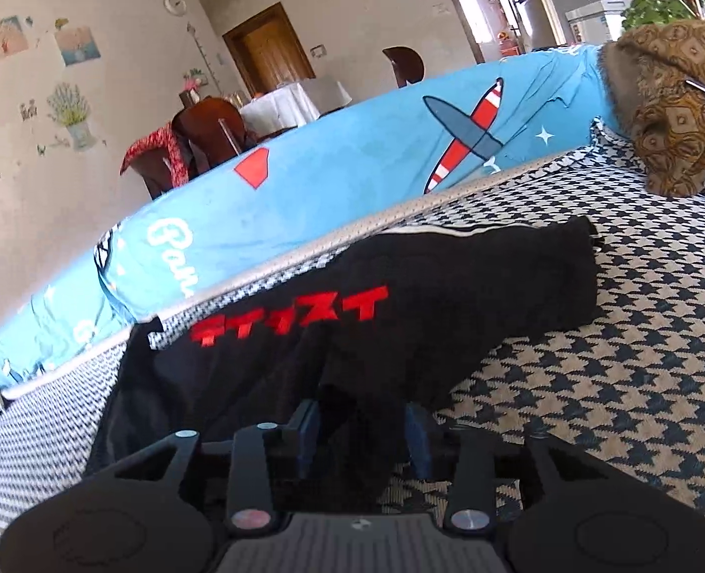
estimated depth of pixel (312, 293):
34.9 cm
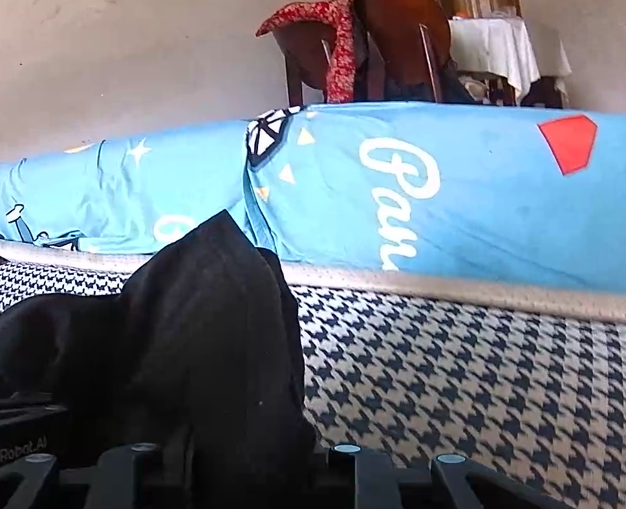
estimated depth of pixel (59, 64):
134.4 cm
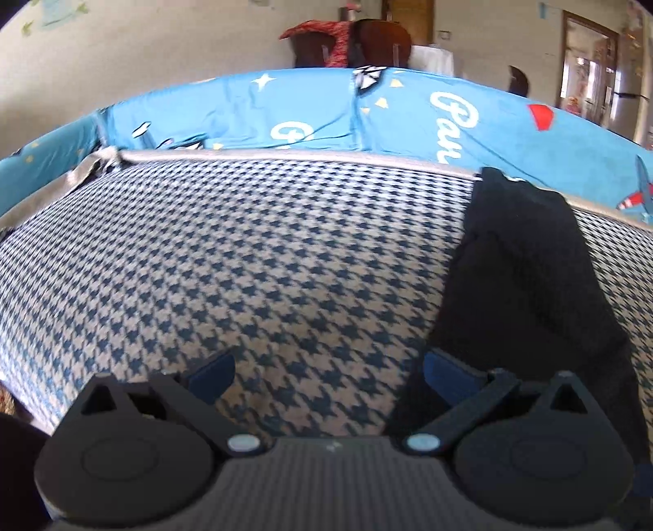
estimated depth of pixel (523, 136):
41.5 cm
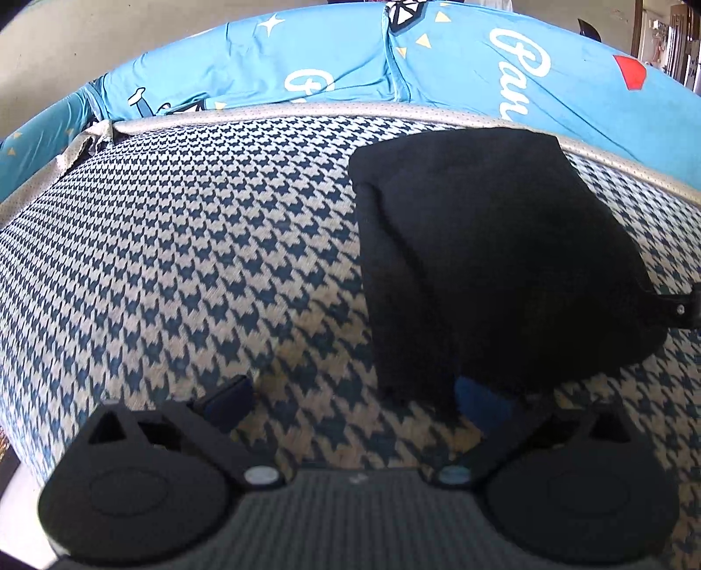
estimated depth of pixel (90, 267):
23.4 cm
